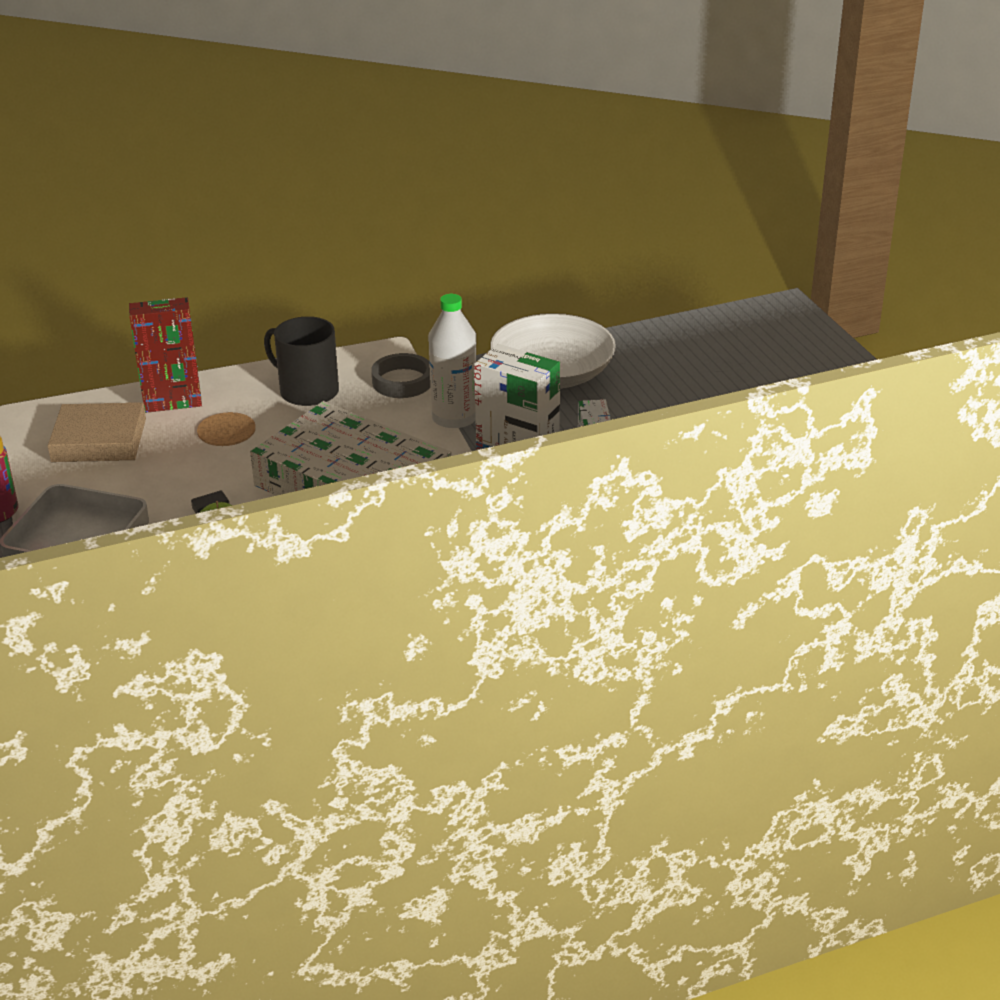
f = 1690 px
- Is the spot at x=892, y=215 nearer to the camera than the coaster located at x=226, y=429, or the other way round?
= coaster located at x=226, y=429
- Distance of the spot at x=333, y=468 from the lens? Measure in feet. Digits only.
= 7.5
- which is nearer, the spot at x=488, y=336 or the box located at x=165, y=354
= box located at x=165, y=354
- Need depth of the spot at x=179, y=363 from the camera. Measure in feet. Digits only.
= 8.2
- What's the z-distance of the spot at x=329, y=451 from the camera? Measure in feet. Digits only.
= 7.7
